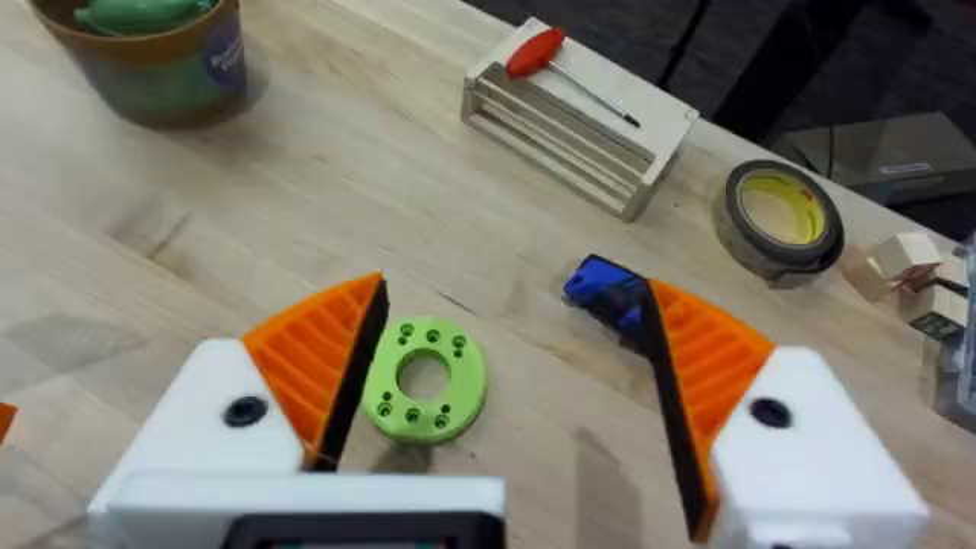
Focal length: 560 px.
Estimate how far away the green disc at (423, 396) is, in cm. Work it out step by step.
Actual size ≈ 8.4 cm
Opposite edges: (413, 440), (443, 320)
Size in pixels = √((443 - 413)² + (440 - 320)²) = 124 px
Depth = focal length × actual size / size in pixels = 560 × 8.4 / 124 = 37.9 cm
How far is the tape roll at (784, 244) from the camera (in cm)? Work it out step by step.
Actual size ≈ 11.1 cm
Opposite edges: (723, 189), (838, 258)
Size in pixels = √((838 - 723)² + (258 - 189)²) = 134 px
Depth = focal length × actual size / size in pixels = 560 × 11.1 / 134 = 46.4 cm
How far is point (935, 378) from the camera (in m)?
0.460
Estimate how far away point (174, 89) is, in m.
0.429
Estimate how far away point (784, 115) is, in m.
1.882
